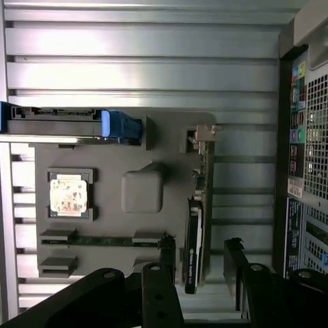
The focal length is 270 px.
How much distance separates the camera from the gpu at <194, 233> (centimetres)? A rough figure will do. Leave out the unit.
26

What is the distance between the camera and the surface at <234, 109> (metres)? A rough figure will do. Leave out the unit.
0.32

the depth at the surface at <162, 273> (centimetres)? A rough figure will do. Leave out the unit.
10

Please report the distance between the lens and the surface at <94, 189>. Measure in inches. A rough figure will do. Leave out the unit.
13

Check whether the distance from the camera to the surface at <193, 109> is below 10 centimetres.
no

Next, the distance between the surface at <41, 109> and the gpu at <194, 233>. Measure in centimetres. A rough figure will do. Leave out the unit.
17

